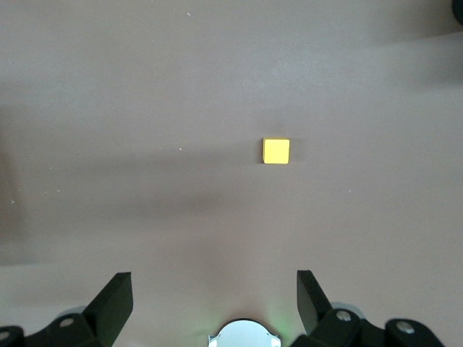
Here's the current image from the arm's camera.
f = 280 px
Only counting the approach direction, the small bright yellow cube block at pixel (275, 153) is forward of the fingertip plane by 41.3 cm.
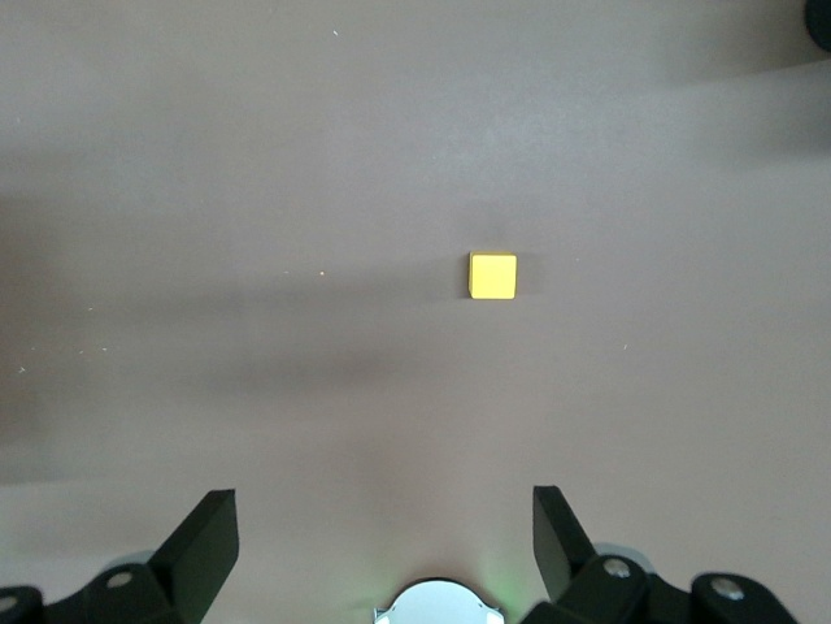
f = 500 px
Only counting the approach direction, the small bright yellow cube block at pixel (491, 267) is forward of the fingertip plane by 41.3 cm.
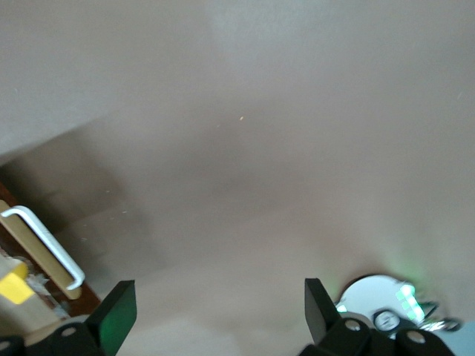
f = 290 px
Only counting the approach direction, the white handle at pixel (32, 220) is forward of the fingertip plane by 27.9 cm.
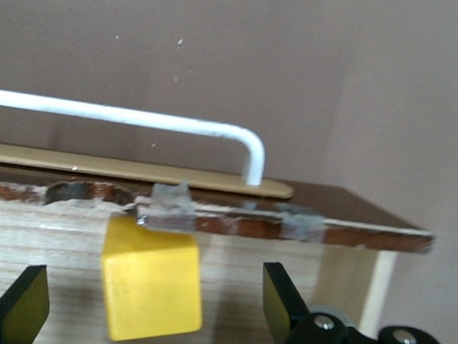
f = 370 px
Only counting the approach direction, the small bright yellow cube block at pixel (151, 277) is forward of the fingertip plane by 1.4 cm.
